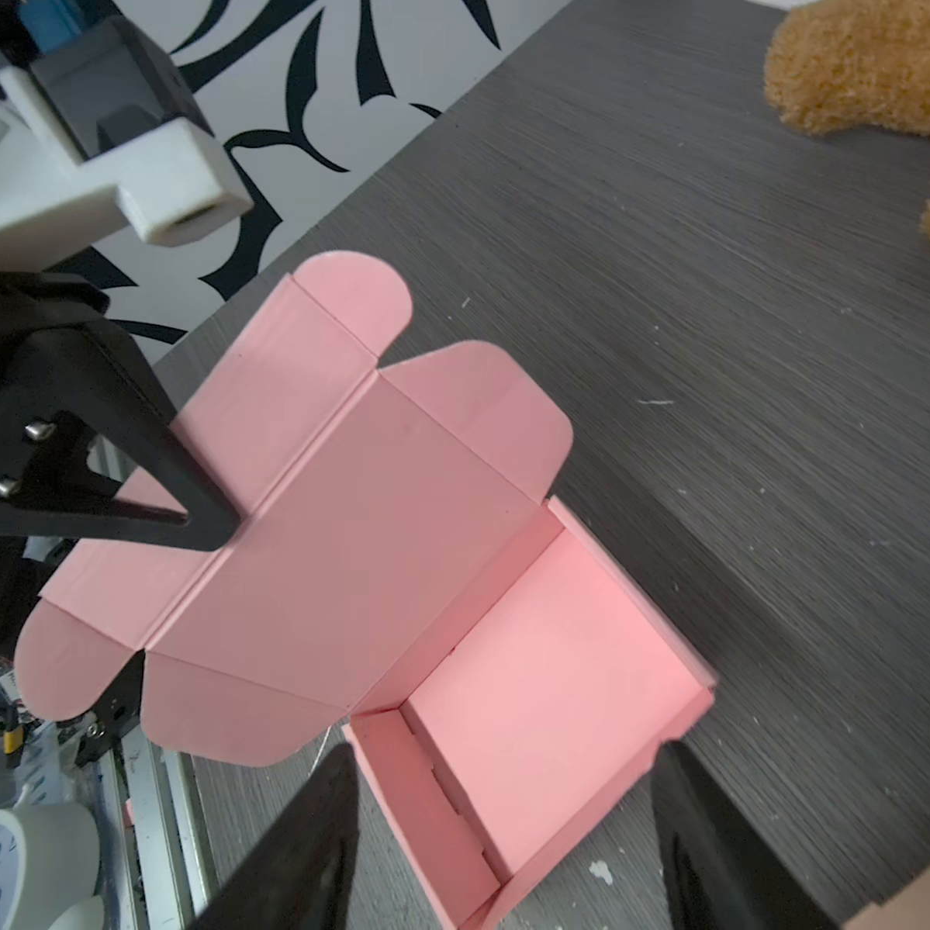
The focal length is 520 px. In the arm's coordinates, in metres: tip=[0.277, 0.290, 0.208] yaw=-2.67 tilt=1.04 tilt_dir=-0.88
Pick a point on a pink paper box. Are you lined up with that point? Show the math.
Pink paper box: at (411, 598)
Going straight down, the gripper lands at: (632, 785)
Gap right in the picture ≈ -0.084 m
Gap up in the picture ≈ 0.071 m
Picture right, in the arm's axes = (cos(yaw), sin(yaw)) = (cos(-2.67), sin(-2.67)) = (-0.891, -0.454)
Picture up, in the arm's axes = (-sin(yaw), cos(yaw)) = (0.454, -0.891)
Move = gap right × picture right + gap up × picture up = -0.084 × (-0.891, -0.454) + 0.071 × (0.454, -0.891) = (0.107, -0.025) m
Goal = tip + move = (0.277, 0.290) + (0.107, -0.025) = (0.384, 0.265) m
Length of the move = √(0.107² + (-0.025)²) = 0.110 m
Lined up (within 0.02 m)? 0.110 ≥ 0.02, so no
